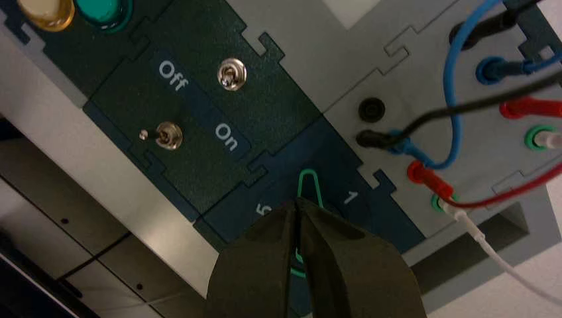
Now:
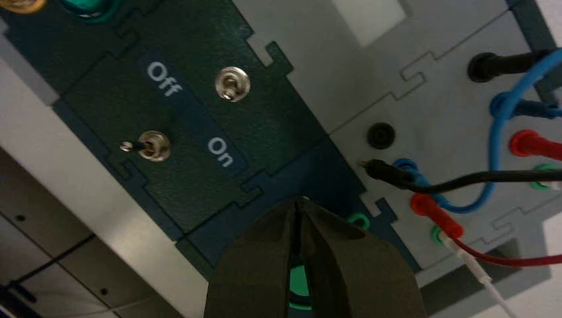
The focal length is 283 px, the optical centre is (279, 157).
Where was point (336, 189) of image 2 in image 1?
[334, 164]
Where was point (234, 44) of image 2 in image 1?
[230, 38]
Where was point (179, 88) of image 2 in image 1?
[186, 82]
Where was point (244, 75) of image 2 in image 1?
[241, 65]
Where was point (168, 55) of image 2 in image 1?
[175, 54]
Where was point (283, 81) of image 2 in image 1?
[276, 67]
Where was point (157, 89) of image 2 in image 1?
[167, 84]
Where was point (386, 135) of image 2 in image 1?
[377, 109]
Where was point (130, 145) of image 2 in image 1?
[146, 133]
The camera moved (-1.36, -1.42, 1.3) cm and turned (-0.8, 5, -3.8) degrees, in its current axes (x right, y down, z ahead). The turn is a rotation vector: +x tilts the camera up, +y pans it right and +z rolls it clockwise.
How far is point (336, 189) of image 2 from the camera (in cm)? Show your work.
In image 1: (334, 164)
Lens distortion: small
Without the rotation = (334, 164) rotated by (0.8, -5, 3.8) degrees = (308, 163)
Parallax in x = 308 - 336 = -28 px
Pixels from centre = 308 - 279 = 29 px
Depth = (focal length * move right - pixels from centre * move ahead) / parallax = (283 * (-1.36) - 29 * 1.3) / (-28) = (-384.88 - 37.7) / (-28) = -422.58 / (-28) = 15.1 cm
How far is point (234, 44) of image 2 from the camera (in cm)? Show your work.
In image 1: (230, 38)
Lens distortion: small
Without the rotation = (230, 38) rotated by (0.8, -5, 3.8) degrees = (212, 27)
Parallax in x = 212 - 234 = -22 px
Pixels from centre = 212 - 279 = -67 px
Depth = (focal length * move right - pixels from centre * move ahead) / parallax = (283 * (-1.36) - (-67) * 1.3) / (-22) = (-384.88 - (-87.1)) / (-22) = -297.78 / (-22) = 13.5 cm
